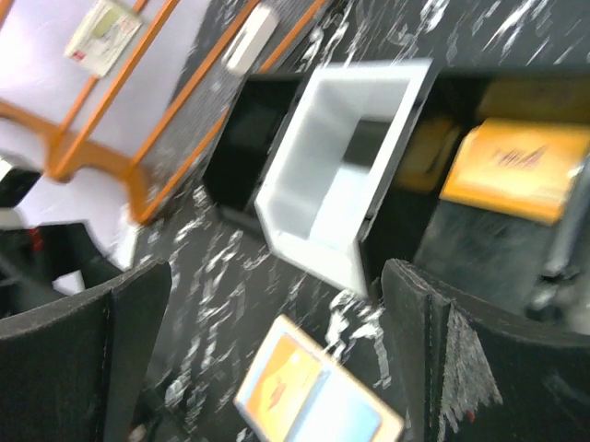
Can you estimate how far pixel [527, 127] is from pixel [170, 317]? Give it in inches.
18.9
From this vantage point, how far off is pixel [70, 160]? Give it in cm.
54.7
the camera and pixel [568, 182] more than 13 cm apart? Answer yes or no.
yes
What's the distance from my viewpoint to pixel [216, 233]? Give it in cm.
50.6
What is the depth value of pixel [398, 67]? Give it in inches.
11.0
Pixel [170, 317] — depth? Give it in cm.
51.9
